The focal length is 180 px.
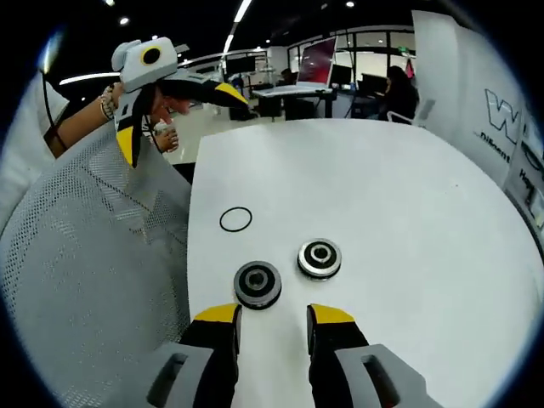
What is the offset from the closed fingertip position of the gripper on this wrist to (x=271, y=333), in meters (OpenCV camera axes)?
(-0.006, 0.037, 0.002)

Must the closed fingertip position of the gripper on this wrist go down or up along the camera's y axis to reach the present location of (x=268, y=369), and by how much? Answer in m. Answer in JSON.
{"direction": "down", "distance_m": 0.060}

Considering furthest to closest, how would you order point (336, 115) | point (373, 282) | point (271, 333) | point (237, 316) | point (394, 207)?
1. point (336, 115)
2. point (394, 207)
3. point (373, 282)
4. point (271, 333)
5. point (237, 316)

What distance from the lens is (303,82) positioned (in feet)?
2.220

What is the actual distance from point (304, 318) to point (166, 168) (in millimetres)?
303

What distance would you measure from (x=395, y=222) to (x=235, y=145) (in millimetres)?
377

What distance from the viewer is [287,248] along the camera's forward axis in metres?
0.191

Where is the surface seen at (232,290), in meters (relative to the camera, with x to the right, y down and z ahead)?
(-0.040, 0.072, 0.159)

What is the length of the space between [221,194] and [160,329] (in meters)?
0.206

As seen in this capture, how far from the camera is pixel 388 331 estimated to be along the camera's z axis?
0.113 m

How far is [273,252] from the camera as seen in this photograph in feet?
0.617

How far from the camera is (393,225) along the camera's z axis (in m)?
0.204

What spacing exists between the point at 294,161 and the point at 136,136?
0.887ft

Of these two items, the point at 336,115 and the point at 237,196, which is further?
the point at 336,115

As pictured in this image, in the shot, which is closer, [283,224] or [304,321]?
[304,321]

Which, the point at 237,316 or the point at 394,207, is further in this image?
the point at 394,207

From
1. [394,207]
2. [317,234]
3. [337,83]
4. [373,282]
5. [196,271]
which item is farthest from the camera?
[337,83]

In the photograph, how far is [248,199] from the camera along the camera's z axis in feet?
0.836

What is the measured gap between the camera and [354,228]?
20.6 centimetres

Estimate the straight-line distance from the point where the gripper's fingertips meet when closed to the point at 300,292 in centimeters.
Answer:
3.6

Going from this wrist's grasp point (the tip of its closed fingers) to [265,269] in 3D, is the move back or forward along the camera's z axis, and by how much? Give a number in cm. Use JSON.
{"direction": "forward", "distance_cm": 2.7}

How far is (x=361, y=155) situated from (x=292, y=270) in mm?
312

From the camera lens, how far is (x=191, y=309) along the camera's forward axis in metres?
0.142

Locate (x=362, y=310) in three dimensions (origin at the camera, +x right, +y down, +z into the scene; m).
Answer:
(0.081, 0.087, 0.134)

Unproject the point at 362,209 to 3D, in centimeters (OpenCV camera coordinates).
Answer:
(12.2, -0.8, 22.8)

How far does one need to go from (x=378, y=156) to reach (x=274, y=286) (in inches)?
14.80

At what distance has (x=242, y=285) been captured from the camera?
0.473 feet
